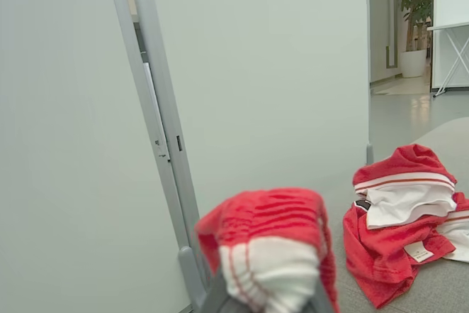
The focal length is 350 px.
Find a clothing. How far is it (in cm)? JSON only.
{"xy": [411, 218], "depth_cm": 47.3}
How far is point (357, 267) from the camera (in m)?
0.46
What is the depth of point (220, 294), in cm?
7.4
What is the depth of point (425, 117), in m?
2.90
